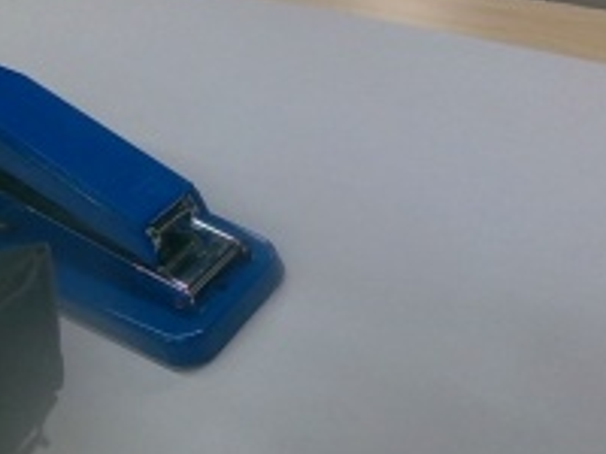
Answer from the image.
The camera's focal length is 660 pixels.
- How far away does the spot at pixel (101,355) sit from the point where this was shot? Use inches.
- Approximately 7.5 in.
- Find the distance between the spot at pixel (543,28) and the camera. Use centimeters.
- Estimated at 36.0 cm.
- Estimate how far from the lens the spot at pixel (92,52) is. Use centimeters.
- It's 33.9 cm away.
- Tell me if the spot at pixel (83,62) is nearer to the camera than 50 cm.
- yep
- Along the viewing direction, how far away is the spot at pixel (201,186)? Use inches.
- It's roughly 9.7 in from the lens.
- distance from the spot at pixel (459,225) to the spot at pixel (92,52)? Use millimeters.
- Straight line: 220 mm.
